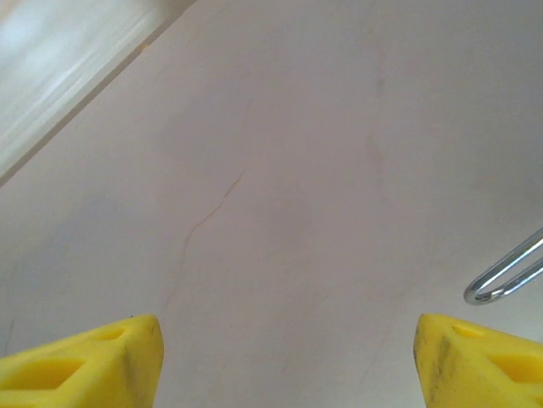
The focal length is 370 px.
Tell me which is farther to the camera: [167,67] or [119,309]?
[167,67]

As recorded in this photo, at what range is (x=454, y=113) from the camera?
0.749 ft

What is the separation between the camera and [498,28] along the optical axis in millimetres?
238

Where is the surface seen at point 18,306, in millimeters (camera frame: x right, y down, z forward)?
(-248, 100, 367)

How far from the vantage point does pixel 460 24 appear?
25.4 cm

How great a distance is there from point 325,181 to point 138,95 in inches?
11.05

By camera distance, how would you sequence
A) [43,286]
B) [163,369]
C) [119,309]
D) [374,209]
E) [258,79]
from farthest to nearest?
[43,286]
[258,79]
[119,309]
[163,369]
[374,209]

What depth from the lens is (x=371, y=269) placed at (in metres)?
0.214

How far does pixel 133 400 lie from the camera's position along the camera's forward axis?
3.15 inches

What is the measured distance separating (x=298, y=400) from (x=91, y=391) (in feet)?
0.544

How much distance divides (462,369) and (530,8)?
26.4 centimetres

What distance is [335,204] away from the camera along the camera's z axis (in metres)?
0.243

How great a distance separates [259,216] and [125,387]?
0.196 metres

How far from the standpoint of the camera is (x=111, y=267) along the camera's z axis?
0.325 m

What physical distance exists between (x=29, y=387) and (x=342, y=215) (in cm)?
19.4

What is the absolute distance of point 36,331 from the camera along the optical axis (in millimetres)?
338

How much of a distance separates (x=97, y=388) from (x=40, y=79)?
508 millimetres

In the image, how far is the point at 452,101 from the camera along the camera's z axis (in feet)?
0.763

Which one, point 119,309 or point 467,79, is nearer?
point 467,79

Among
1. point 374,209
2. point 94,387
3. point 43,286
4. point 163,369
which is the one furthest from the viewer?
point 43,286

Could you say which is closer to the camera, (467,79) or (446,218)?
(446,218)

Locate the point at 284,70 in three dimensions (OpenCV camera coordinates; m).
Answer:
(0.012, -0.117, 0.323)

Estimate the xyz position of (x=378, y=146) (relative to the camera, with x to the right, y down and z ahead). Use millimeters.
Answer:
(72, -39, 245)
